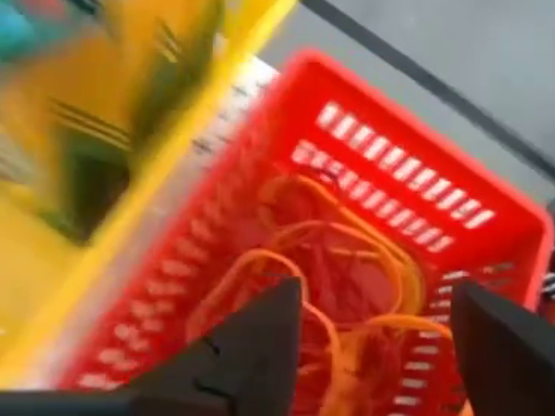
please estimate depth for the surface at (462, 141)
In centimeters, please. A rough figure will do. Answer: 147 cm
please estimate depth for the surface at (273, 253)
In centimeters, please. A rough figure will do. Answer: 18 cm
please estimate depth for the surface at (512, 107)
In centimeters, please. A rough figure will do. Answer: 158 cm
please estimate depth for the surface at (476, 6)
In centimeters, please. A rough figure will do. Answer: 168 cm
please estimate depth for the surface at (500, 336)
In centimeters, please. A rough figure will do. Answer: 8 cm
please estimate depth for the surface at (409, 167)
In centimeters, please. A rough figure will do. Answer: 18 cm
